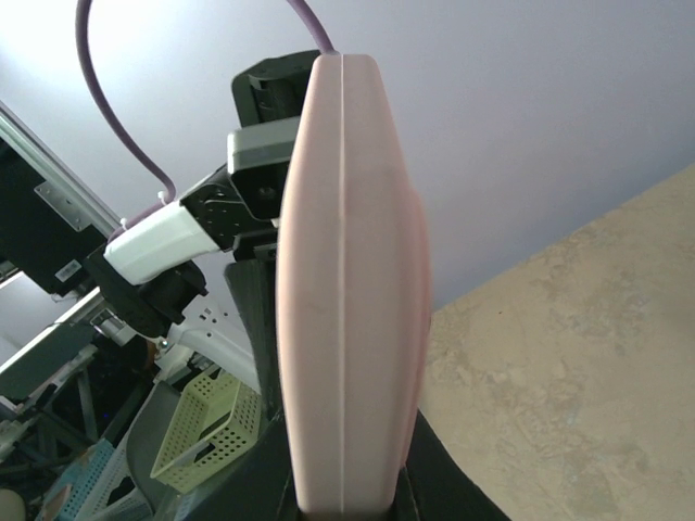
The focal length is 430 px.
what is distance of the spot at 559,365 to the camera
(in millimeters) It's roughly 525 mm from the lens.
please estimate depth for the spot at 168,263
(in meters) It's 0.425 m away.
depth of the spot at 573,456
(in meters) 0.429 m, roughly.
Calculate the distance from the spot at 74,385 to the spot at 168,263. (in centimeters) Somewhere around 343.5 cm.
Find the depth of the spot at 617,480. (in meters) Looks like 0.388 m.
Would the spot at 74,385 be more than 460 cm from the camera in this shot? No
